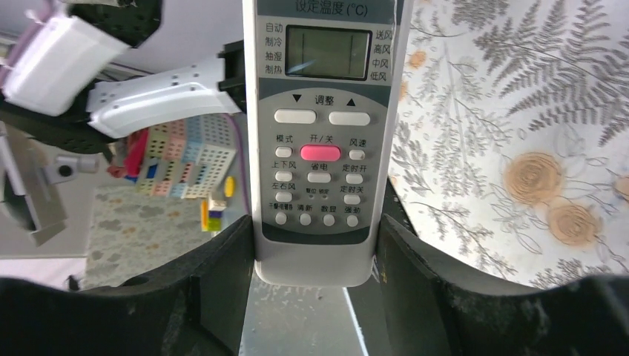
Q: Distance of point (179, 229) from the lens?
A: approx. 2142 mm
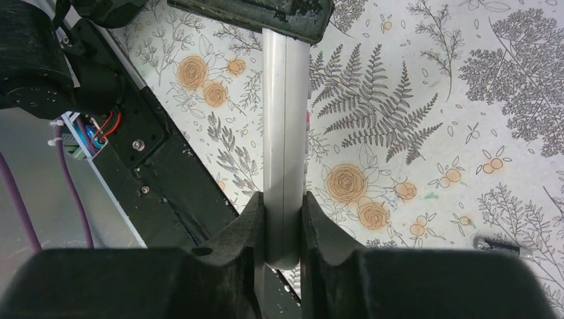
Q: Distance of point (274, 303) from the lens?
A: approx. 310 mm
